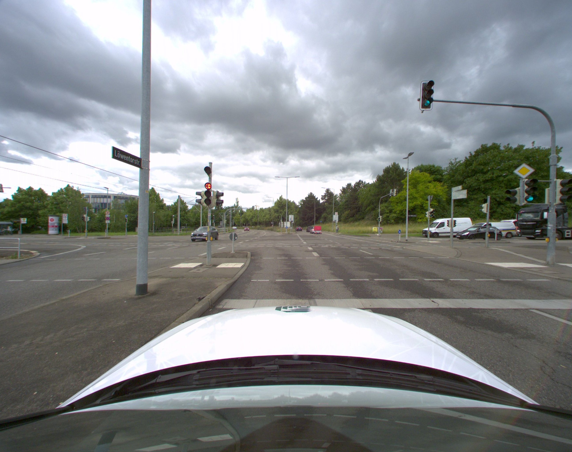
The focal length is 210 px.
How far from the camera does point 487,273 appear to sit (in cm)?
658

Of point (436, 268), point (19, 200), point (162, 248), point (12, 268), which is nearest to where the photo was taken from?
point (436, 268)

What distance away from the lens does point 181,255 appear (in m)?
11.3

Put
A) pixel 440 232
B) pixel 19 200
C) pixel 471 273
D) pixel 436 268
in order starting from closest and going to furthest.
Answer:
pixel 471 273
pixel 436 268
pixel 440 232
pixel 19 200

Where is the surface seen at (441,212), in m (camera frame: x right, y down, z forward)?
(31.73, -2.45, 44.94)

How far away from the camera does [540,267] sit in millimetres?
7393

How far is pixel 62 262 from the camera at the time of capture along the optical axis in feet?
30.8

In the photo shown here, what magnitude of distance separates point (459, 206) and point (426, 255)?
4651cm

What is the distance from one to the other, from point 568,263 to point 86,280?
16.3 meters

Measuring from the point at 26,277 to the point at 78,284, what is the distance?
266cm

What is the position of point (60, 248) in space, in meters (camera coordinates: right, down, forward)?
(-16.95, 1.75, 15.82)

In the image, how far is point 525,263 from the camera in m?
8.17

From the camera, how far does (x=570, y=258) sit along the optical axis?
9082mm

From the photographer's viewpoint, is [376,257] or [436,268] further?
[376,257]

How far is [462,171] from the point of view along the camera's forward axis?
46.9 meters

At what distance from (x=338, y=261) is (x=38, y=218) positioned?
73.5 meters

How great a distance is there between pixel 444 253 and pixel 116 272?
1440cm

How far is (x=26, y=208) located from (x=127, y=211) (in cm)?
2197

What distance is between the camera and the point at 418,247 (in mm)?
14128

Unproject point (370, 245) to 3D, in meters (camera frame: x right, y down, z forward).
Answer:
(6.20, 1.57, 16.55)

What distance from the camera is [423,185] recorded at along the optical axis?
4401 centimetres

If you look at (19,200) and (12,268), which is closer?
(12,268)

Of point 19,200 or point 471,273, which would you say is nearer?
point 471,273
